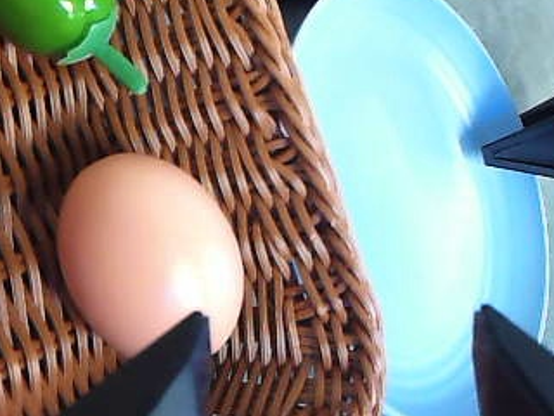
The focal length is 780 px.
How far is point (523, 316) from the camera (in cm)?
40.6
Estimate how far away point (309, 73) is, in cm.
33.4
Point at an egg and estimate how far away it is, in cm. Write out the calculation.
Pixel: (148, 245)
Edge pixels: (60, 259), (239, 248)
Size in the image = √((239 - 60)² + (259 - 248)²) = 179 px
True size ≈ 4.7 cm
Depth = focal length · true size / size in the image = 780 · 4.7 / 179 = 20.5 cm
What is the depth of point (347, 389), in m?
0.233
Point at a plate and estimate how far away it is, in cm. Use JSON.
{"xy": [409, 96], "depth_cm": 39.4}
